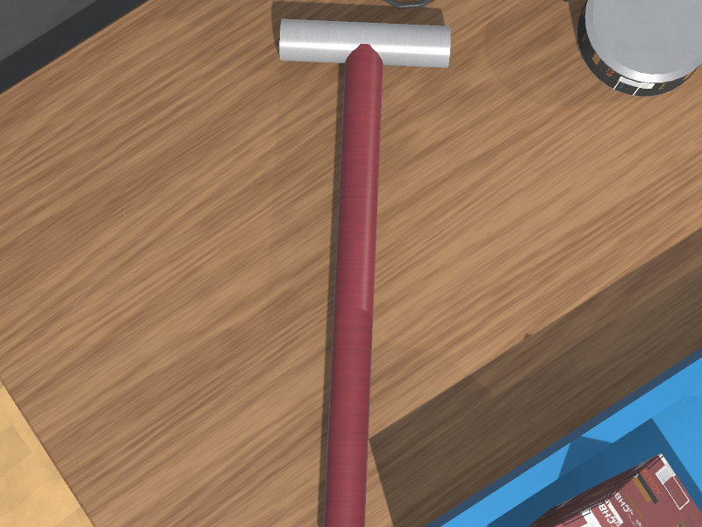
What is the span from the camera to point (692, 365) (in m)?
0.672

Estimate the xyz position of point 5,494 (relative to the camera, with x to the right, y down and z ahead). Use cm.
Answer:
(-41.0, 27.4, 140.1)

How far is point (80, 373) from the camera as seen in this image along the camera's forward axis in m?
0.744

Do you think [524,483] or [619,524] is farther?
[524,483]

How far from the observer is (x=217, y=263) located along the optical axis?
75.7 centimetres

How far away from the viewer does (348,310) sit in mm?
727

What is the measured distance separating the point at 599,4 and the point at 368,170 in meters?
0.183

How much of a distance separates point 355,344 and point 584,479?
0.165 m

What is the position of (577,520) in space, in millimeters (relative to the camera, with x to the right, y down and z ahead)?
(122, 138, 632)

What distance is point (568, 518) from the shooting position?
637mm

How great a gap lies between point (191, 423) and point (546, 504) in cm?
22.6

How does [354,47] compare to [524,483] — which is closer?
[524,483]

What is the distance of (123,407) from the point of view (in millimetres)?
740

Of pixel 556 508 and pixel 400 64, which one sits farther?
pixel 400 64

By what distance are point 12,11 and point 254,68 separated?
16.2 cm

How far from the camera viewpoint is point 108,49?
784 mm

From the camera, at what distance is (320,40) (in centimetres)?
75.9

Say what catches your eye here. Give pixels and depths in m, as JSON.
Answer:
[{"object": "hammer", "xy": [356, 227], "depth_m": 0.737}]
